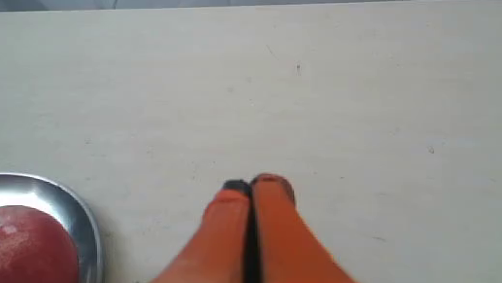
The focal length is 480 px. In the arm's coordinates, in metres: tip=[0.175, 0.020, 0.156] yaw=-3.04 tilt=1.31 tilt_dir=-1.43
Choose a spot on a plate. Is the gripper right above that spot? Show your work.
Plate: pixel (81, 219)
Going straight down, the gripper lands: below the picture
Offset right in the picture ≈ -0.156 m
Offset up in the picture ≈ 0.166 m
Picture right, in the arm's axes = (cos(yaw), sin(yaw)) = (cos(-3.04), sin(-3.04)) = (-0.995, -0.101)
Picture up, in the arm's axes = (-sin(yaw), cos(yaw)) = (0.101, -0.995)
Move = offset right × picture right + offset up × picture up = -0.156 × (-0.995, -0.101) + 0.166 × (0.101, -0.995) = (0.172, -0.149) m
Target = tip + move = (0.175, 0.020) + (0.172, -0.149) = (0.347, -0.129) m
Distance to move = √(0.172² + (-0.149)²) = 0.228 m
Lined up (within 0.02 m)? 0.228 ≥ 0.02, so no
